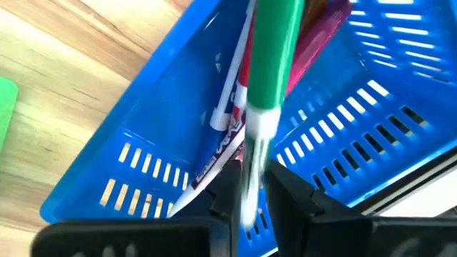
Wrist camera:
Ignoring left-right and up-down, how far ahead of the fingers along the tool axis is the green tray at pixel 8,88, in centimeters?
1.3 centimeters
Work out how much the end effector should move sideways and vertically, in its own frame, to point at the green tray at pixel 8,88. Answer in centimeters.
left: 11.7 centimeters; up: 3.5 centimeters
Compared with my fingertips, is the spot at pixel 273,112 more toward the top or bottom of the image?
top
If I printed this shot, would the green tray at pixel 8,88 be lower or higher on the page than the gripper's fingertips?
higher
